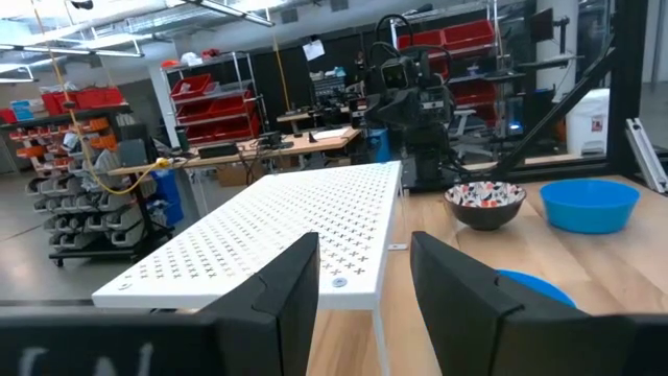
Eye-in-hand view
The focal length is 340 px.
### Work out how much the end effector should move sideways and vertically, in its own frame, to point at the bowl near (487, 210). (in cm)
20.8 to the right, 13.7 down

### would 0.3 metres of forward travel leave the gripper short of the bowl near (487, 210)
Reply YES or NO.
YES.

